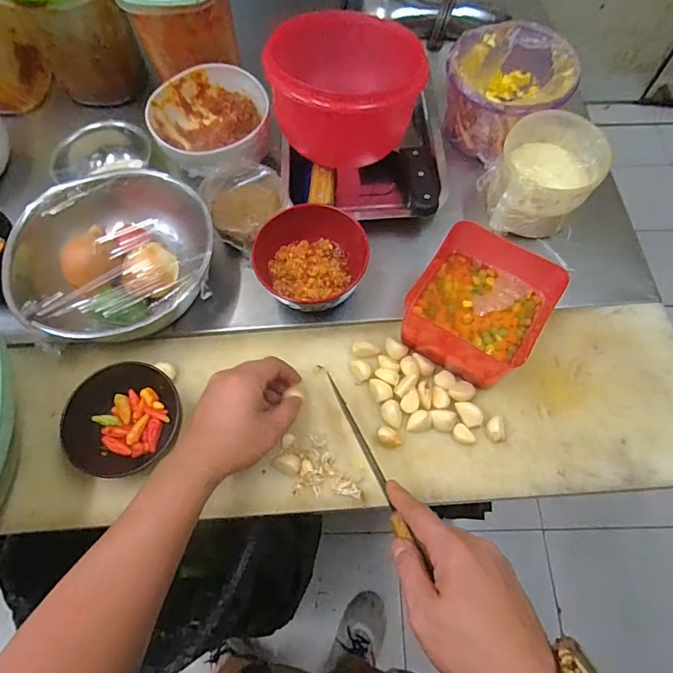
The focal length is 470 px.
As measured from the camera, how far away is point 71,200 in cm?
54.4

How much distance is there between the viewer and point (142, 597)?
1.093 feet

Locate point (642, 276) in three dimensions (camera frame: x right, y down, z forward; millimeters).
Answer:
(363, -71, 554)

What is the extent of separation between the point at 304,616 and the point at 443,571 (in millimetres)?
1024

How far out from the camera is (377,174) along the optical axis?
640 millimetres

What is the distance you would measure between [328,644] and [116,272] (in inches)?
41.93

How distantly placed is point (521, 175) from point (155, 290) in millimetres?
413

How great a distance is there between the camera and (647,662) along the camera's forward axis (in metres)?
1.182

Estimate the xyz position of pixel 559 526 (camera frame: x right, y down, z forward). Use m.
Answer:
(0.616, 0.524, 1.287)

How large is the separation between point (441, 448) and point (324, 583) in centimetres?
90.4

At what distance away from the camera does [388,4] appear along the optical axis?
722 mm

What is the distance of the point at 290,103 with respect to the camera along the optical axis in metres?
0.520

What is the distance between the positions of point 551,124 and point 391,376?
355mm

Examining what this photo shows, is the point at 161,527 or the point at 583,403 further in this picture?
the point at 583,403

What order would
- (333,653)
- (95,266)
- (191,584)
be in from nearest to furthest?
1. (95,266)
2. (191,584)
3. (333,653)

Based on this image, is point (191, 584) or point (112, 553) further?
point (191, 584)

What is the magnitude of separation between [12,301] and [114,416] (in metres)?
0.157

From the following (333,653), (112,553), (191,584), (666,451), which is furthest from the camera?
(333,653)

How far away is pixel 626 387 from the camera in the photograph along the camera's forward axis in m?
0.501

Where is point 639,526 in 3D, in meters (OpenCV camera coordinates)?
(0.817, 0.511, 1.255)

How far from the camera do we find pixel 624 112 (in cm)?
183.1

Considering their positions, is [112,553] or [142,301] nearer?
[112,553]

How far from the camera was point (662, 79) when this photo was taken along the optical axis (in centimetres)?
172.5
